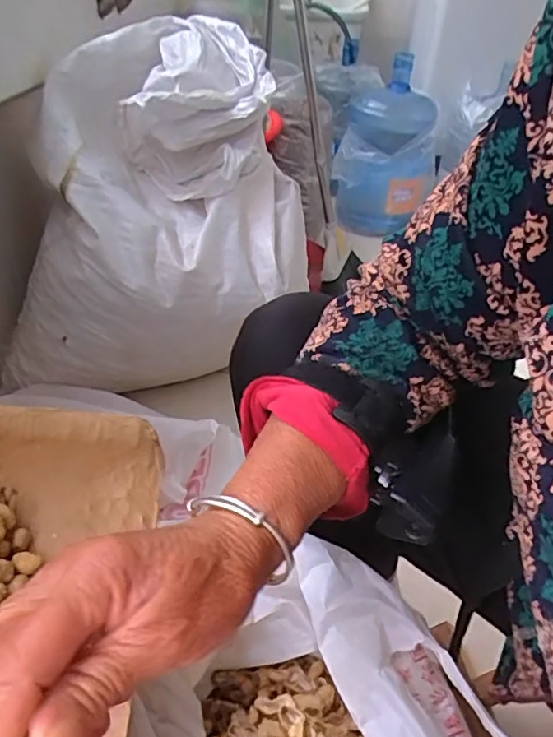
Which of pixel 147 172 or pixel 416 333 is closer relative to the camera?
pixel 416 333

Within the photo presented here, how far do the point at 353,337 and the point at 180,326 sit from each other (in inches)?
21.59

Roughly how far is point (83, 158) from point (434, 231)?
0.678 m

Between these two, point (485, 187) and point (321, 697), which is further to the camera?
point (321, 697)

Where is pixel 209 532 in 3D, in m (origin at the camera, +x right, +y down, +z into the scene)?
(-0.030, 0.073, 0.246)

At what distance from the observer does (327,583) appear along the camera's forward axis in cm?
45.6

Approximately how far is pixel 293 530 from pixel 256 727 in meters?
0.275

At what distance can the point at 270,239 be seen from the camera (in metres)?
0.871

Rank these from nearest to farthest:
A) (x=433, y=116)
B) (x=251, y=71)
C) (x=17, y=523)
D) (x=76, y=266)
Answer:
(x=17, y=523) < (x=76, y=266) < (x=251, y=71) < (x=433, y=116)

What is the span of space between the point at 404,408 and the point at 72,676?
0.697ft

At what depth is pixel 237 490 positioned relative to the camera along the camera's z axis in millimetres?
277

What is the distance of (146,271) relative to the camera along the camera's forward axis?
0.785 m

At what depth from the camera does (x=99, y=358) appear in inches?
34.24

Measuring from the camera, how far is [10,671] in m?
0.182

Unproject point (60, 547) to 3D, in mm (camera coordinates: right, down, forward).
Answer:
(-169, 140, 435)

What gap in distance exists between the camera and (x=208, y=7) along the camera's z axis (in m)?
2.224

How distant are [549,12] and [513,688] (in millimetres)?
368

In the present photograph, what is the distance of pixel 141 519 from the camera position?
1.500ft

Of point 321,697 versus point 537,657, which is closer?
point 537,657

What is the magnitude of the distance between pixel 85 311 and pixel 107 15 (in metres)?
0.837

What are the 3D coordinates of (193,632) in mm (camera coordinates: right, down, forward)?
(-32, 102, 215)

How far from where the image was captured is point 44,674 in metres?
0.187

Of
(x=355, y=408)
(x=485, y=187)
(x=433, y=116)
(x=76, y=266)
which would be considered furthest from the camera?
(x=433, y=116)
